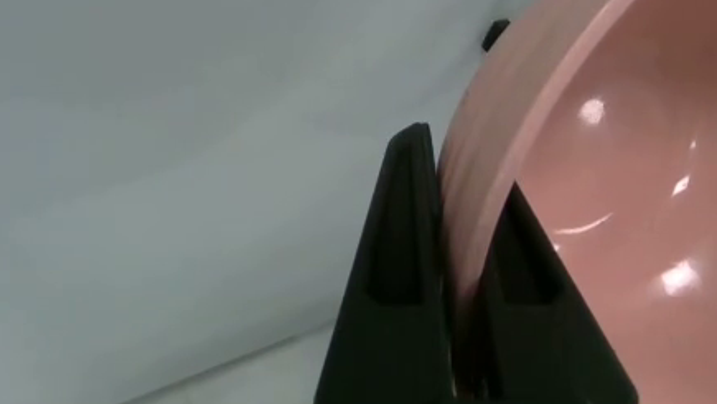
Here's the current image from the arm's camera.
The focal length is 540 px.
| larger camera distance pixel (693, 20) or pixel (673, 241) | pixel (673, 241) |
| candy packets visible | no |
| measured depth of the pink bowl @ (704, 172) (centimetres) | 15.9 |
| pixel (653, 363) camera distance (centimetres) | 16.4 |
